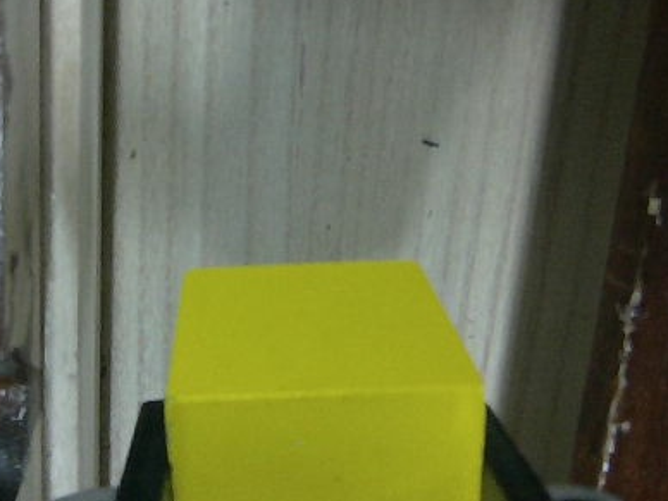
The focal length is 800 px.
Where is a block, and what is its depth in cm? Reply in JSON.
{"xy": [326, 403], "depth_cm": 12.4}
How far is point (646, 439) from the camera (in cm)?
16.1
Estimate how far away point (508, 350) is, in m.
0.251
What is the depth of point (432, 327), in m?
0.140
